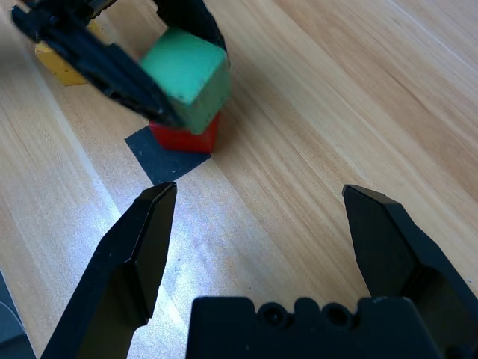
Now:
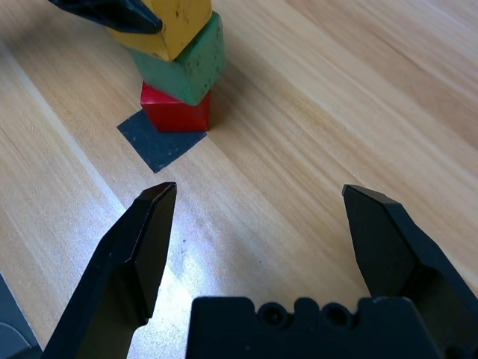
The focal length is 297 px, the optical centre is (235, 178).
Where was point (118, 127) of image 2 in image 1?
[126, 140]
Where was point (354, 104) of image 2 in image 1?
[358, 140]
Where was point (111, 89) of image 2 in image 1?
hidden
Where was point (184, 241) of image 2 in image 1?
[178, 259]
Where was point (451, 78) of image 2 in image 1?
[457, 124]
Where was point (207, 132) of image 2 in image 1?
[211, 154]
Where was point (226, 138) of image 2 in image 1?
[229, 162]
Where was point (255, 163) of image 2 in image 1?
[254, 190]
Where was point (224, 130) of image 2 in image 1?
[228, 153]
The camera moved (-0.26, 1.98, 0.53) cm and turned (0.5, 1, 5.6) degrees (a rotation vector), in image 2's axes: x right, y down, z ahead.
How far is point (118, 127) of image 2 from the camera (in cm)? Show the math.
Match in image 1: (126, 140)
Lens distortion: small
With the camera's turn undone = (126, 140) rotated by (-0.5, -1, -5.6) degrees = (117, 154)
Parallax in y = 154 − 127 = 27 px
Pixels from centre = 154 − 178 = -24 px
Depth = (focal length × move down − pixels from centre × move ahead) / parallax = (297 × 1.98 − (-24) × 0.53) / 27 = (588.06 − (-12.72)) / 27 = 600.78 / 27 = 22.3 cm
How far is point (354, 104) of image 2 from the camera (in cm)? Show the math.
Match in image 1: (358, 140)
Lens distortion: small
With the camera's turn undone = (358, 140) rotated by (-0.5, -1, -5.6) degrees = (348, 131)
Parallax in y = 131 − 104 = 27 px
Pixels from centre = 131 − 178 = -47 px
Depth = (focal length × move down − pixels from centre × move ahead) / parallax = (297 × 1.98 − (-47) × 0.53) / 27 = (588.06 − (-24.91)) / 27 = 612.97 / 27 = 22.7 cm
